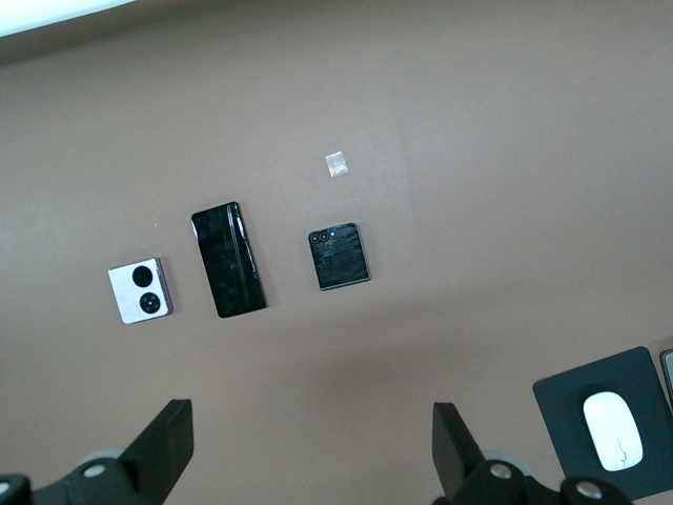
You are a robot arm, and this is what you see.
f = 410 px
(1) From the camera's viewpoint, would 'go right of the white mouse at pixel x=612, y=430' be a good hint for finding the long slim black slab at pixel x=228, y=259? Format: JSON
Solution: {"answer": "no"}
(2) If someone looked at this image through the back of the sheet, on which side of the white mouse at pixel x=612, y=430 would they see the long slim black slab at pixel x=228, y=259, right or left? Format: JSON
Solution: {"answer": "right"}
